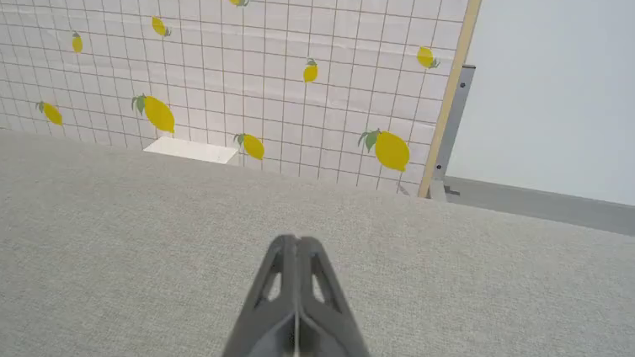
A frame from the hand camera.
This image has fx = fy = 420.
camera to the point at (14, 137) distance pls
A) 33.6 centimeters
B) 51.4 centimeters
B
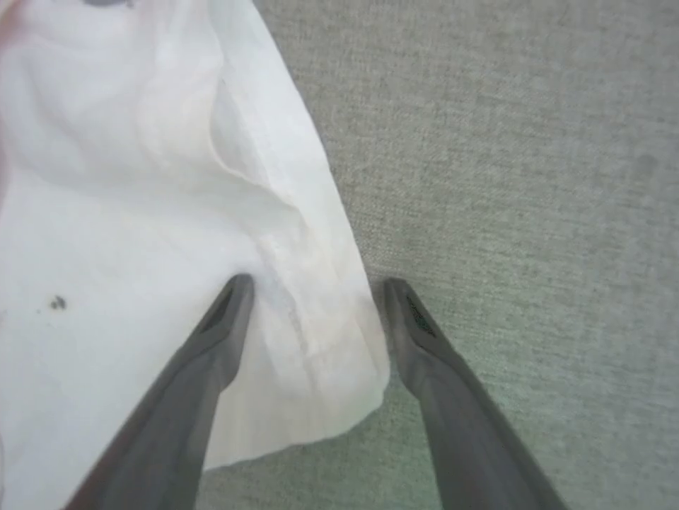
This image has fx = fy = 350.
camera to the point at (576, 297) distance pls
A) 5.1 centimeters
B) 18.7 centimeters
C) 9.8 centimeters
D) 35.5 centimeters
C
